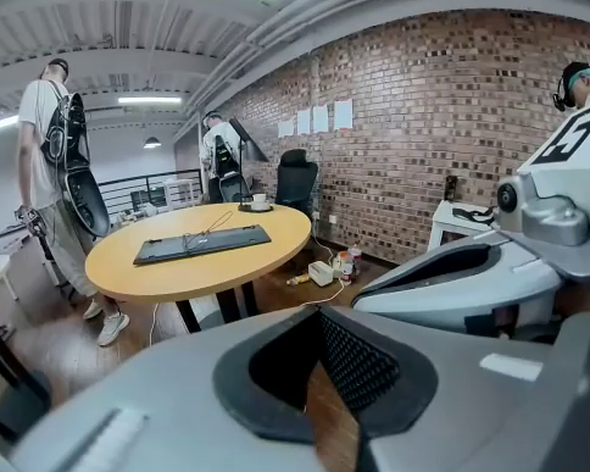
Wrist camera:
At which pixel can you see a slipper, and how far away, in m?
I can't see the slipper here.
